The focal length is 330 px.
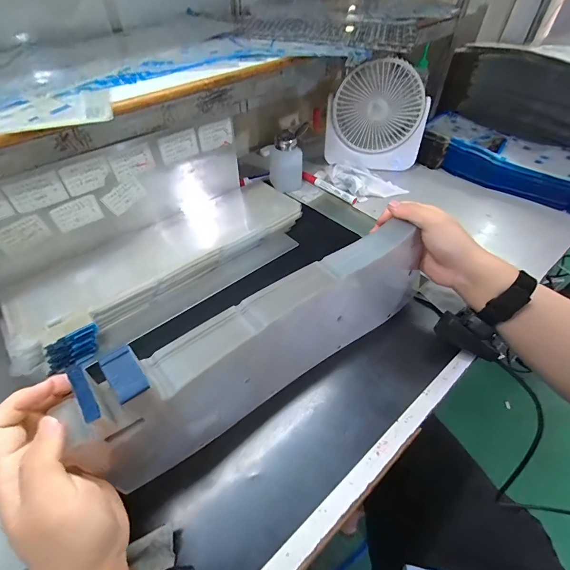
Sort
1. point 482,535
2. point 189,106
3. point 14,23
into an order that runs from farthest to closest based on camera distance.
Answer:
1. point 482,535
2. point 14,23
3. point 189,106

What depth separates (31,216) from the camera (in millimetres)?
430

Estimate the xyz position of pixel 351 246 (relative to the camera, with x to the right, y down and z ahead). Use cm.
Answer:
(7.3, -4.2, 36.1)

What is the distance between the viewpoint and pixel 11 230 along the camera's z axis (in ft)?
1.395

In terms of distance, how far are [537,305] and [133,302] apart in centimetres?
49.0

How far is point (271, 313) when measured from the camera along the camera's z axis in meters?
0.304

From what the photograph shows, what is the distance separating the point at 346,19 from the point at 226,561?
2.406 ft

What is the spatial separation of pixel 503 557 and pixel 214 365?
529 millimetres

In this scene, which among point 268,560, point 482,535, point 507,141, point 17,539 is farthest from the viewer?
point 507,141

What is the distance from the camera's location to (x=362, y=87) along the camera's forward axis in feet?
2.053

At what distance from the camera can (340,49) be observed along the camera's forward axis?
1.465 ft

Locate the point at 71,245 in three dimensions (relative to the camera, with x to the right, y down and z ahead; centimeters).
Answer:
(-31.7, -5.9, 49.2)

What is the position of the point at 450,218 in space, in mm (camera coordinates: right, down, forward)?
(202, -81, 403)

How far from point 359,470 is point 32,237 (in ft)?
1.627

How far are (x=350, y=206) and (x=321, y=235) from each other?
10.3cm

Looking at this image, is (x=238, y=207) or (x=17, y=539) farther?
(x=238, y=207)

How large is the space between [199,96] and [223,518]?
438 millimetres

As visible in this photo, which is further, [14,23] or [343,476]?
[14,23]

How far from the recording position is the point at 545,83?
0.678 m

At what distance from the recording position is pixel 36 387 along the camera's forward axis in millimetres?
232

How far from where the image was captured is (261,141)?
862 mm

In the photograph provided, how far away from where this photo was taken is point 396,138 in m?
0.691

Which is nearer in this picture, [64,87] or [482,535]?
[64,87]
